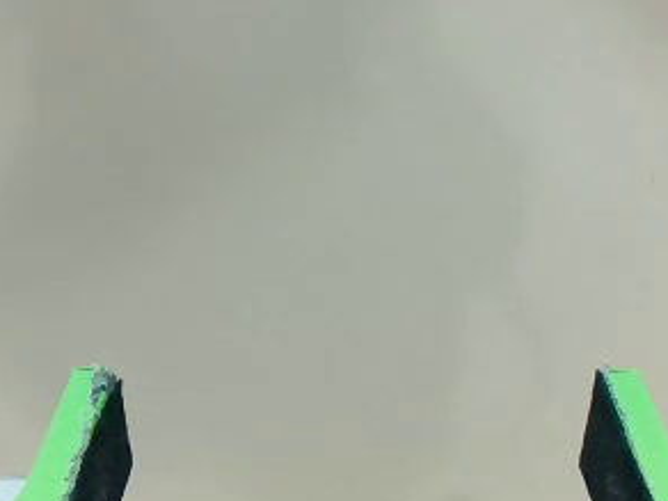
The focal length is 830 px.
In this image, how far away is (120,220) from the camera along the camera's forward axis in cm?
34.6

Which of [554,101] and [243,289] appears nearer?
[243,289]

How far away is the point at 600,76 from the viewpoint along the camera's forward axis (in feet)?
1.249

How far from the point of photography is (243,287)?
33.8 centimetres

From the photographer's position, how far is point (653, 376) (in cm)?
33.1

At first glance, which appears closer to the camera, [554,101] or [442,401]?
[442,401]

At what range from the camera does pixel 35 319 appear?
32.9 cm

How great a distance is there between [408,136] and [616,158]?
98mm

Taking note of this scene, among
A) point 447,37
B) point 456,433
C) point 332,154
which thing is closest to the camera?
point 456,433

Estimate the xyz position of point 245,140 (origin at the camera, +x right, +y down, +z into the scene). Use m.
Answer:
(-0.039, -0.048, 0.361)

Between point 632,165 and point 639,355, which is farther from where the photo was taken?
point 632,165

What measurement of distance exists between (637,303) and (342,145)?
0.481 feet

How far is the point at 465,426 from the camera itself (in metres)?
0.321

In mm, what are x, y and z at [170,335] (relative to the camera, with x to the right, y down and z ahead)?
(-66, 35, 329)

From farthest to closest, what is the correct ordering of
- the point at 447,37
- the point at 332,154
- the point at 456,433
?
the point at 447,37
the point at 332,154
the point at 456,433

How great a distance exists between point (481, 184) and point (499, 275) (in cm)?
4.2

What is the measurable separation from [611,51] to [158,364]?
26.0 cm

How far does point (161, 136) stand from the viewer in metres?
0.361

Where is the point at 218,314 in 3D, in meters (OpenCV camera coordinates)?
(-0.047, 0.026, 0.334)

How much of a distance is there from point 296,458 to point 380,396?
1.62 inches

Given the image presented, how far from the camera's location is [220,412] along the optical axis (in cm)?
31.9

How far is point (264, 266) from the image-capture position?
0.342 metres

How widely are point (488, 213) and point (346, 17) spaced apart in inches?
4.66
